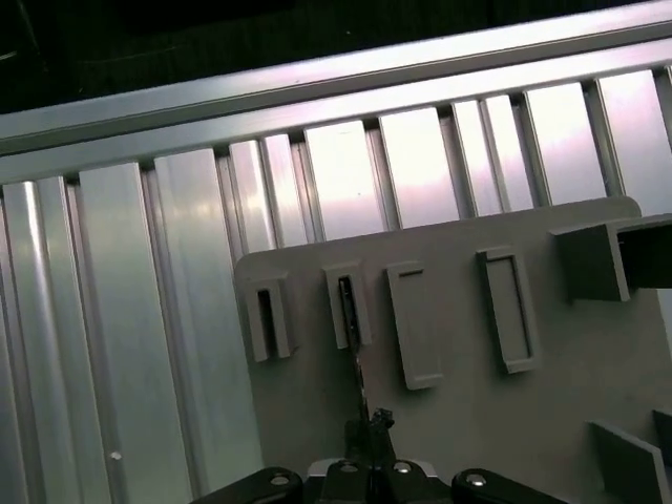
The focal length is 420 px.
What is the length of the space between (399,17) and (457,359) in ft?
3.246

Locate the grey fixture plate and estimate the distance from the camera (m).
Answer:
(452, 421), 0.201 m

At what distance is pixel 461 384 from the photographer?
0.662 feet

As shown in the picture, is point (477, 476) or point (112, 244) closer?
point (477, 476)

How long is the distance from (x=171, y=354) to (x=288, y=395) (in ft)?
0.201

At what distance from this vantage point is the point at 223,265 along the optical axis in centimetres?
20.8

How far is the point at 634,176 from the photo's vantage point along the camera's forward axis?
0.707 ft

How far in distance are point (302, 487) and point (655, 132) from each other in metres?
0.244

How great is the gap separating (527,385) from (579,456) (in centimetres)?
4.3

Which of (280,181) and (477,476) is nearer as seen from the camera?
(477,476)

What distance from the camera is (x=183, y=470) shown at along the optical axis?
0.203m

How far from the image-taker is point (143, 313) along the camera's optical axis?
206mm

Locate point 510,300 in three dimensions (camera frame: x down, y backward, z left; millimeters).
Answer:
(20, -196, -83)

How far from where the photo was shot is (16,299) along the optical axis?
20.7cm

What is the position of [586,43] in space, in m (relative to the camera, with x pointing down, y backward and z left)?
(-0.114, -0.219, -0.134)

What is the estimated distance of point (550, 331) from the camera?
8.01 inches

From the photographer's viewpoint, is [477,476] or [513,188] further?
[513,188]

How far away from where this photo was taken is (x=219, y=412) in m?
0.204
